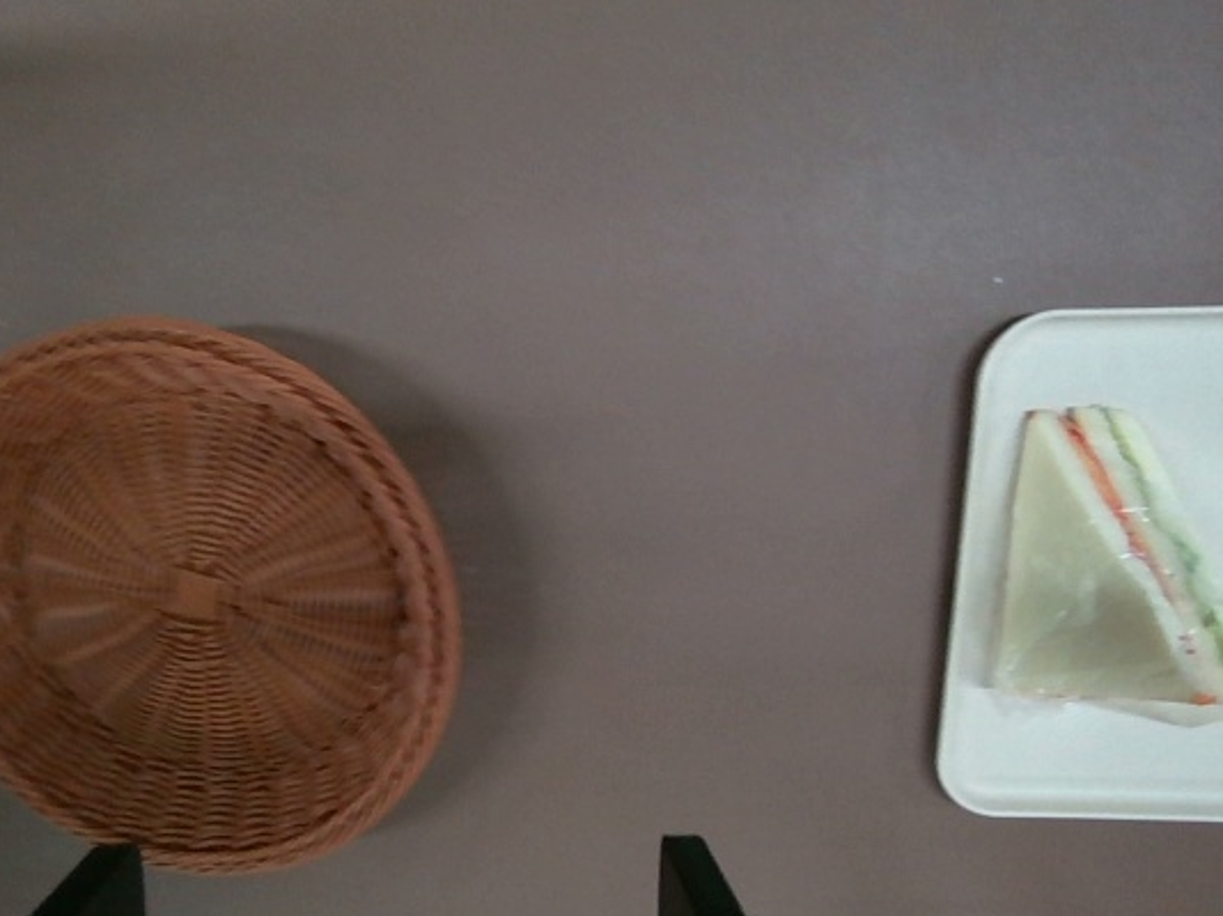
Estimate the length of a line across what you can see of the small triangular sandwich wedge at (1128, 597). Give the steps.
Actual size ≈ 13.7 cm
Endpoints: (1123, 697), (1137, 420)
Apparent size = √((1137 − 1123)² + (697 − 420)²) = 277 px
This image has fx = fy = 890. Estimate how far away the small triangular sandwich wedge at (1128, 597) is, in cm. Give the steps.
Depth = focal length × actual size / apparent size = 890 × 13.7 / 277 = 44.0 cm
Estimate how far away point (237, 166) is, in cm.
43.8
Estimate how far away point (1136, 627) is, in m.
0.429
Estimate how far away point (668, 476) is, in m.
0.458
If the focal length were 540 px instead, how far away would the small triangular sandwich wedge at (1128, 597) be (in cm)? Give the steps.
Depth = focal length × actual size / apparent size = 540 × 13.7 / 277 = 26.7 cm
